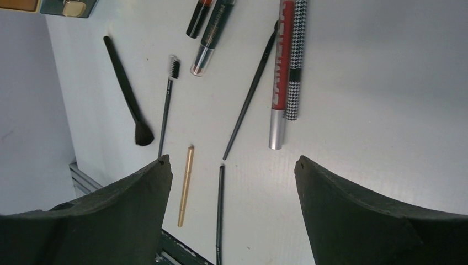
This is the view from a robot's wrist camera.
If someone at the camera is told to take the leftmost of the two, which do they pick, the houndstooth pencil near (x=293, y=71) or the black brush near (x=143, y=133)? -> The black brush.
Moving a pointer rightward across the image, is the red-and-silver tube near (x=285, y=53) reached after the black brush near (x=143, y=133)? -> Yes.
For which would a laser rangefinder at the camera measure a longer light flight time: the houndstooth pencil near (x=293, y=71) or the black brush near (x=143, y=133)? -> The black brush.
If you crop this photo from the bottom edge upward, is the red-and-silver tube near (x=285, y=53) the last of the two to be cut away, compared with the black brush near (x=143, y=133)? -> Yes.
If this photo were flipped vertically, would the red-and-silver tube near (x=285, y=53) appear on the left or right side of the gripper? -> Right.
